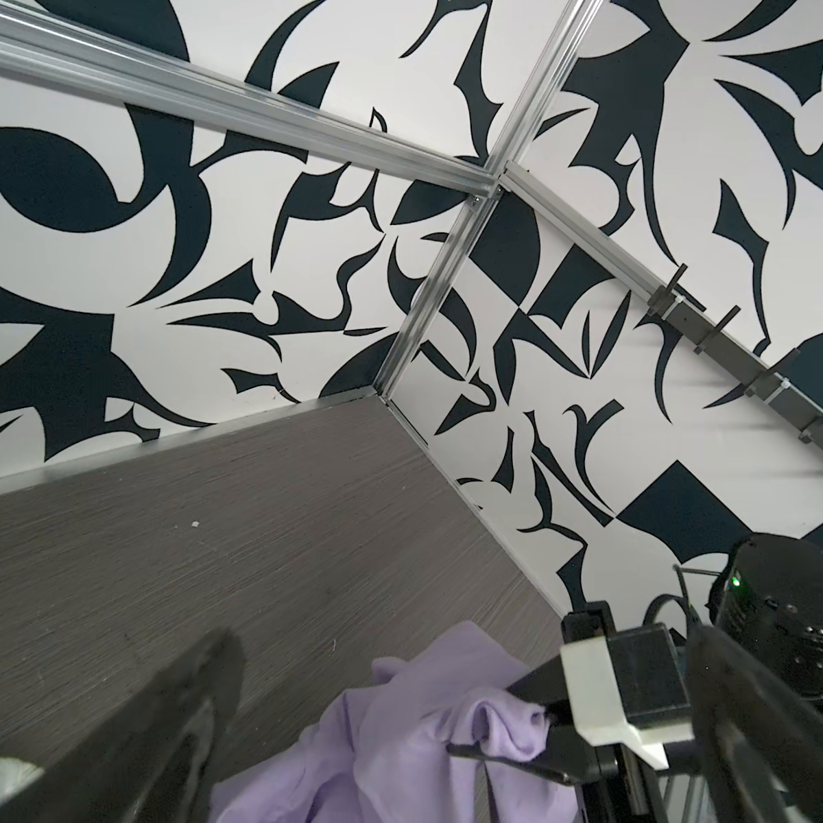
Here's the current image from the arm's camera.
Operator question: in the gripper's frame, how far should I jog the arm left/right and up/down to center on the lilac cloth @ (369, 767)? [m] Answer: To line the gripper up with the lilac cloth @ (369, 767) in its own frame, it should move 0.050 meters to the left and 0.221 meters down.
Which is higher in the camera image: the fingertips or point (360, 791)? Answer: The fingertips are higher in the camera image.
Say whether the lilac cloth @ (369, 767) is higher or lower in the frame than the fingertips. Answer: The lilac cloth @ (369, 767) is lower in the frame.
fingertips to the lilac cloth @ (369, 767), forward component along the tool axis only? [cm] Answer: 9.1 centimeters from the fingertips.
